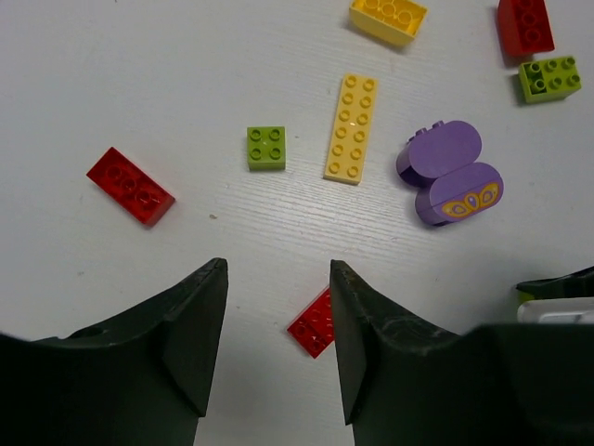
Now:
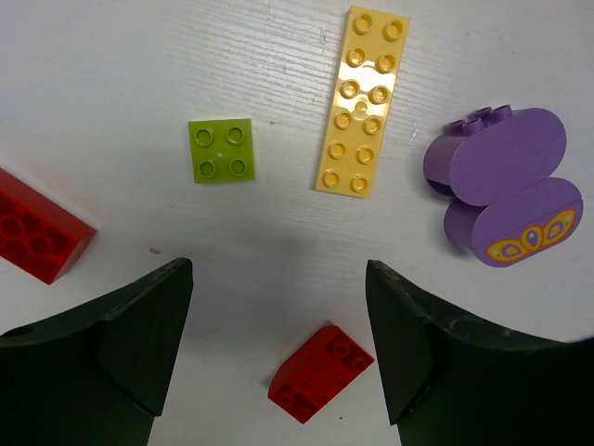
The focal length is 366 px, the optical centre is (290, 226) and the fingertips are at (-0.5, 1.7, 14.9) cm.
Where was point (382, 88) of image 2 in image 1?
[365, 116]
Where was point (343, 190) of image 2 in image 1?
[343, 175]
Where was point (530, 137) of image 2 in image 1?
[457, 137]
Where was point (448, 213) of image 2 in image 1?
[417, 198]
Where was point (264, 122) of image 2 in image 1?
[292, 135]
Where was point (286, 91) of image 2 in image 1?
[306, 118]
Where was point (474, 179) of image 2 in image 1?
[425, 161]
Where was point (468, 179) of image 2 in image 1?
[422, 161]
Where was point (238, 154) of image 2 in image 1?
[276, 144]
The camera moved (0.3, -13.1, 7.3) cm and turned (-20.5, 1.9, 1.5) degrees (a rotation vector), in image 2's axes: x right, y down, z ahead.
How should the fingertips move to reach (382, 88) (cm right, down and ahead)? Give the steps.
In image 1: (365, 116)
Lens distortion: small
Corrected for the turn = (365, 116) rotated by (20.5, -1.9, -1.5) degrees = (361, -53)
Disparity in y = -53 - 88 = -141 px
Pixels from centre = -53 - 226 = -279 px
Depth = (focal length * move down - pixels from centre * move ahead) / disparity = (366 * (-13.1) - (-279) * 7.3) / (-141) = (-4794.6 - (-2036.7)) / (-141) = -2757.9 / (-141) = 19.6 cm
Right of the camera = (x - centre x) * depth / focal length = (382 - 290) * 19.6 / 366 = 4.9 cm
Down from the camera = (y - centre y) * depth / focal length = (88 - 226) * 19.6 / 366 = -7.4 cm
From the fingertips = (right, down, depth) - fingertips = (4.9, -7.4, 19.6) - (-0.5, 1.7, 14.9) = (5.4, -9.1, 4.7) cm
Between the fingers? no
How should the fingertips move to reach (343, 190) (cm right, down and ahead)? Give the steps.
In image 1: (343, 175)
Lens distortion: small
Corrected for the turn = (343, 175) rotated by (20.5, -1.9, -1.5) degrees = (333, 27)
Disparity in y = 27 - 190 = -163 px
Pixels from centre = 27 - 226 = -199 px
Depth = (focal length * move down - pixels from centre * move ahead) / disparity = (366 * (-13.1) - (-199) * 7.3) / (-163) = (-4794.6 - (-1452.7)) / (-163) = -3341.9 / (-163) = 20.5 cm
Right of the camera = (x - centre x) * depth / focal length = (343 - 290) * 20.5 / 366 = 3.0 cm
Down from the camera = (y - centre y) * depth / focal length = (190 - 226) * 20.5 / 366 = -2.0 cm
From the fingertips = (right, down, depth) - fingertips = (3.0, -2.0, 20.5) - (-0.5, 1.7, 14.9) = (3.5, -3.7, 5.6) cm
Between the fingers? no
